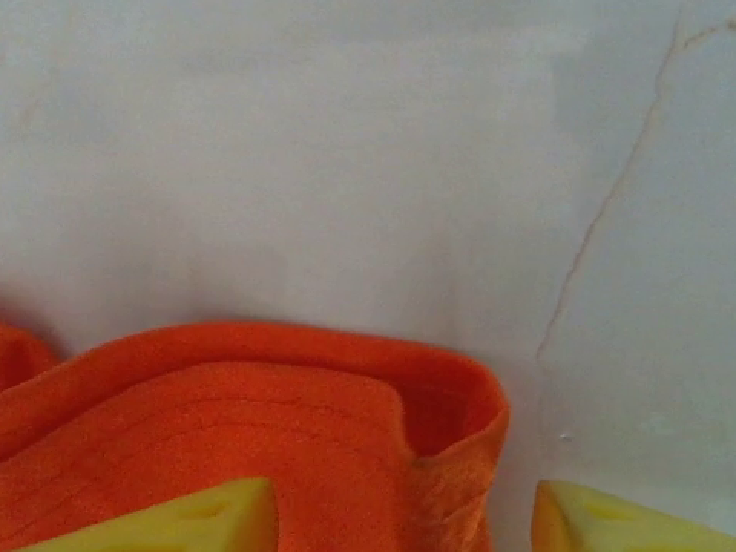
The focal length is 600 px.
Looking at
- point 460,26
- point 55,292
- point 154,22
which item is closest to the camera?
point 460,26

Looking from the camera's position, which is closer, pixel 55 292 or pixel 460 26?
pixel 460 26

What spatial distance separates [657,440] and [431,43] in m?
0.072

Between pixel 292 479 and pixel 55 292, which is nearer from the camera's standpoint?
pixel 292 479

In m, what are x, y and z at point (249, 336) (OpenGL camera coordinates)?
(-0.022, -0.011, -0.114)

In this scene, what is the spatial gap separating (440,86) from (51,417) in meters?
0.098

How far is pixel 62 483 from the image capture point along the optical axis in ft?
0.396

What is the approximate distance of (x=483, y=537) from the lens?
102mm

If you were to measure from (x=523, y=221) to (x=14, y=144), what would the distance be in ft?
0.354

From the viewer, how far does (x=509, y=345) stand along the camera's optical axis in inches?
3.89

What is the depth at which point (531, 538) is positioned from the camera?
98 millimetres

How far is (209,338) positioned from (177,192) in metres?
0.029

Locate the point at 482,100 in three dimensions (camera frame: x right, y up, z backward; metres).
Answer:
(0.017, 0.026, -0.091)

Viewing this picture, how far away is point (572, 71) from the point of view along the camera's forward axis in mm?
85

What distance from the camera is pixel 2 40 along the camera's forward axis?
0.410 ft

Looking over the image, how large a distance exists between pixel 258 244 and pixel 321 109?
28 mm

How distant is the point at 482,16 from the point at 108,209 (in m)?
0.083

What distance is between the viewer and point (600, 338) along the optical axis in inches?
3.65

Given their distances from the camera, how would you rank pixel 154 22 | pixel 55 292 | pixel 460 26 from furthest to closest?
pixel 55 292 > pixel 154 22 > pixel 460 26

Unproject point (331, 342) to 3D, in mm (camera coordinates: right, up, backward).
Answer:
(-6, -12, -109)

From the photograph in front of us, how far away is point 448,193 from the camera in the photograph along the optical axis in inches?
3.80

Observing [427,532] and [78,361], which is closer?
[427,532]

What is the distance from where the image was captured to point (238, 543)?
0.075m
